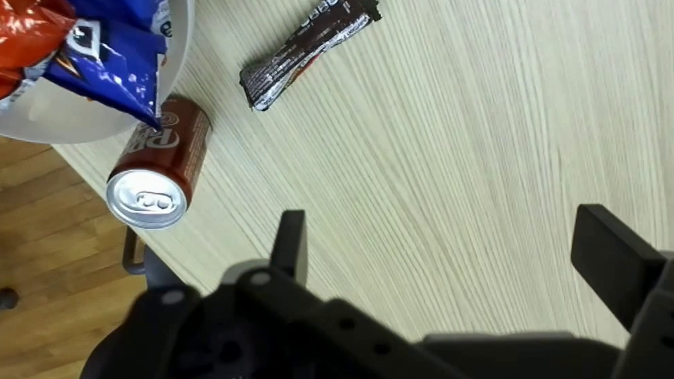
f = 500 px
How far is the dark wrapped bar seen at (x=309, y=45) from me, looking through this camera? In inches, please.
14.8 inches.
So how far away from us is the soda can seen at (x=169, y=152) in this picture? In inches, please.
14.0 inches.
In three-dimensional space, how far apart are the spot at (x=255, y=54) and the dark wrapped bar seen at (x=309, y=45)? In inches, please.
1.9 inches.
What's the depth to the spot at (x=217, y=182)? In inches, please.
18.4 inches.
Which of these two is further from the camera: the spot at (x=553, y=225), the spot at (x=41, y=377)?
The spot at (x=41, y=377).
